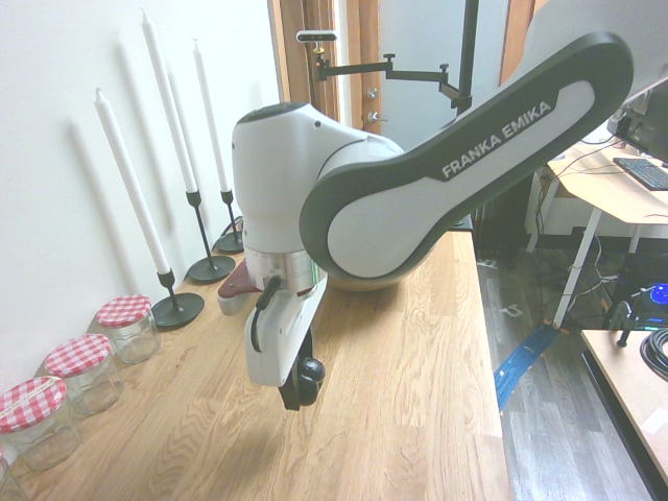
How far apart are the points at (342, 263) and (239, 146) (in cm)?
15.0
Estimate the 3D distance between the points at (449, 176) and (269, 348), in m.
0.22
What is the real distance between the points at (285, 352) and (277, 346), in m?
0.03
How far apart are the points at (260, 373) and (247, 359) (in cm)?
1.8
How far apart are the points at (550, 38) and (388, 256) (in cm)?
19.1
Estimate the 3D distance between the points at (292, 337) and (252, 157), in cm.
18.8
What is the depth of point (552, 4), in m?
0.32
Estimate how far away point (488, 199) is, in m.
0.30
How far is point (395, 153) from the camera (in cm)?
36.6
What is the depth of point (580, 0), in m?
0.29
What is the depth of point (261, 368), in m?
0.40
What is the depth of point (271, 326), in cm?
38.6
